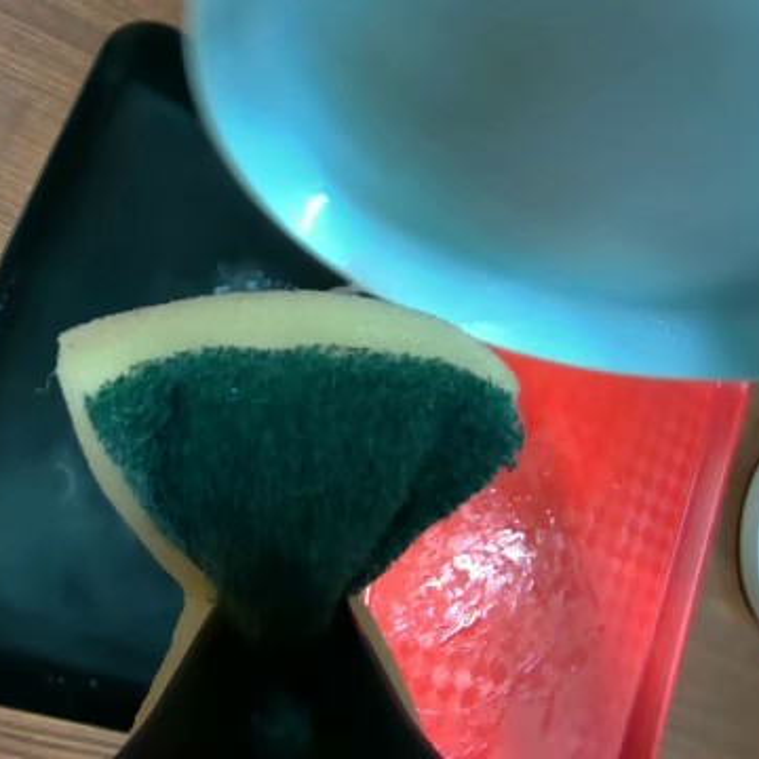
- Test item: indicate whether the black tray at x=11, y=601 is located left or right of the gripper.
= left
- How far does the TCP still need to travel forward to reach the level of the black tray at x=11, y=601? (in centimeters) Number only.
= 14.3
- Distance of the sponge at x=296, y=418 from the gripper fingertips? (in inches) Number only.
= 1.3
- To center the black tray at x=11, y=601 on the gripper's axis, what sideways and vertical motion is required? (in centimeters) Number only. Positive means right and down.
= [-11.4, 13.5]
